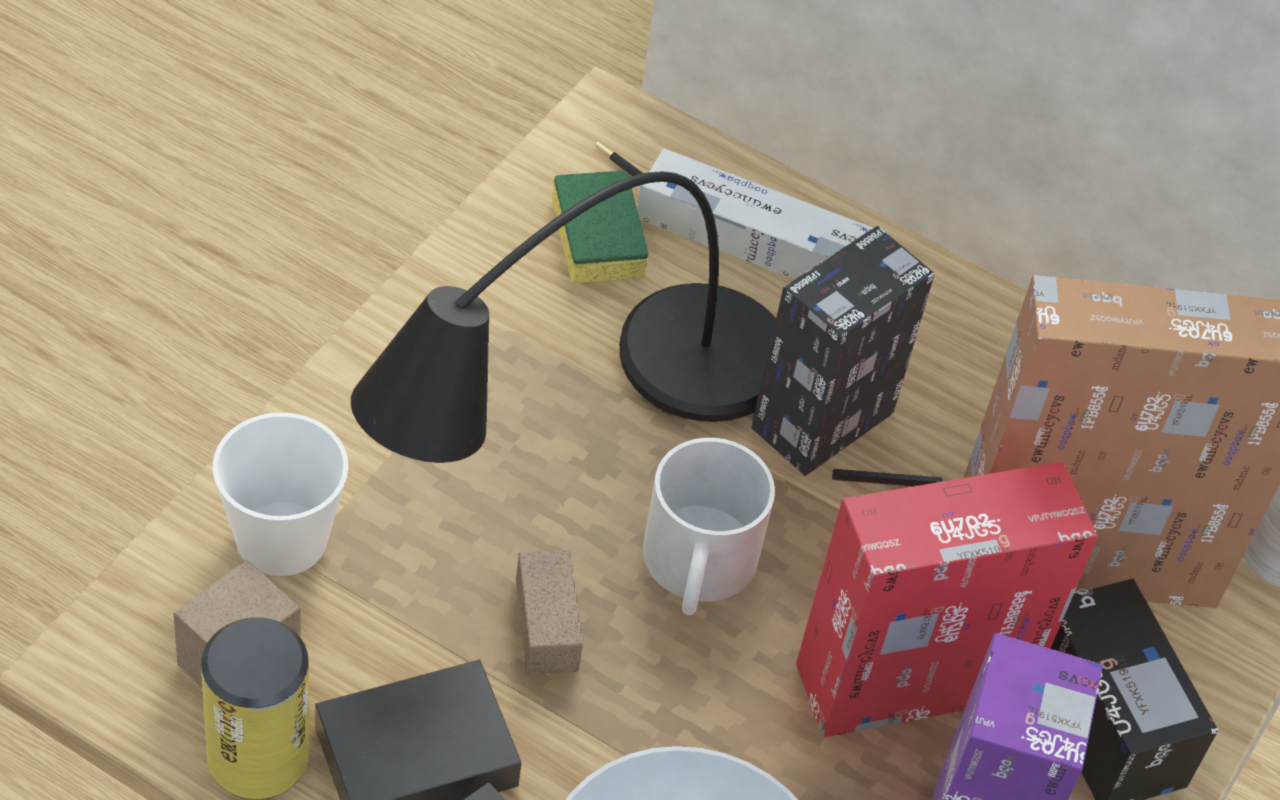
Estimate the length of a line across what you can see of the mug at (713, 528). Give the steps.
True size ≈ 8.0 cm
Endpoints: (649, 513), (763, 541)
Size in the image = √((763 − 649)² + (541 − 513)²) = 117 px
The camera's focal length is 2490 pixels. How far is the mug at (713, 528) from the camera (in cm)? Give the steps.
Depth = focal length × true size ÷ size in the image = 2490 × 8.0 ÷ 117 = 170.3 cm
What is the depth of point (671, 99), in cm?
223.0
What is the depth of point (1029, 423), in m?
1.64
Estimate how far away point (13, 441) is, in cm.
293.0
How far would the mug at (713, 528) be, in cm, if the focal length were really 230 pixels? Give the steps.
Depth = focal length × true size ÷ size in the image = 230 × 8.0 ÷ 117 = 15.7 cm
